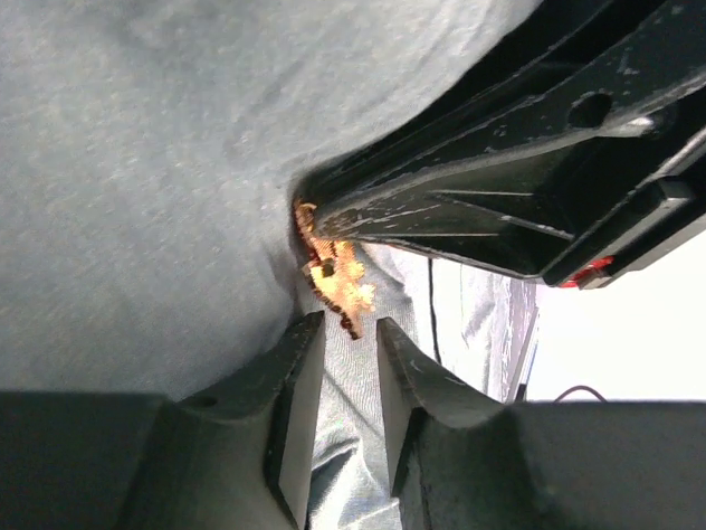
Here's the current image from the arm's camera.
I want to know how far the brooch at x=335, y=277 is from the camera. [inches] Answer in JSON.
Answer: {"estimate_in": 5.6}
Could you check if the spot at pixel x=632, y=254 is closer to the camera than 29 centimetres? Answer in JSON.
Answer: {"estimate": true}
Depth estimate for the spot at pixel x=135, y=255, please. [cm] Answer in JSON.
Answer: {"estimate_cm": 8.8}
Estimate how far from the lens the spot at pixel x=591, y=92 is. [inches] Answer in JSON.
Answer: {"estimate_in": 3.9}
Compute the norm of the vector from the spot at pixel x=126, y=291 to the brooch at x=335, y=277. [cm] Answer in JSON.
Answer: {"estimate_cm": 6.9}
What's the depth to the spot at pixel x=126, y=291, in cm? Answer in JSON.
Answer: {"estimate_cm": 8.6}
